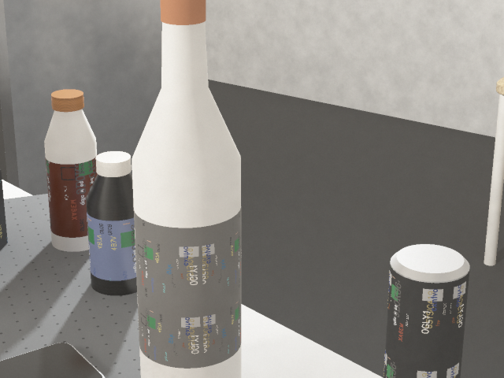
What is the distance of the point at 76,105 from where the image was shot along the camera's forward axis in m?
1.000

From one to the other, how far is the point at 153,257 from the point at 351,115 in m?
3.012

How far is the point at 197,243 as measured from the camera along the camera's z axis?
0.735m

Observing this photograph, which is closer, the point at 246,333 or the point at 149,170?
the point at 149,170

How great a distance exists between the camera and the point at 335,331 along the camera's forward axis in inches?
91.68

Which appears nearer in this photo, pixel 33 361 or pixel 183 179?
pixel 183 179

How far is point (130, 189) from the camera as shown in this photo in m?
0.934

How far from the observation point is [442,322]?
0.713 metres

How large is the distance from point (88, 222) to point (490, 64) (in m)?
2.683

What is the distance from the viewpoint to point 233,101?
3.852 metres

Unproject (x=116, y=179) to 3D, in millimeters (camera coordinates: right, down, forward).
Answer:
(-116, -8, 929)

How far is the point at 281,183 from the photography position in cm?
312.4

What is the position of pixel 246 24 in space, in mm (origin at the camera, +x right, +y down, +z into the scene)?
(-19, -602, 3931)

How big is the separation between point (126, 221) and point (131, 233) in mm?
13

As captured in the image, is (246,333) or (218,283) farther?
(246,333)

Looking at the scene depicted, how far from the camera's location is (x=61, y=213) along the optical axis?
102.8 centimetres

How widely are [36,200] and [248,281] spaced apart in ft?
4.662
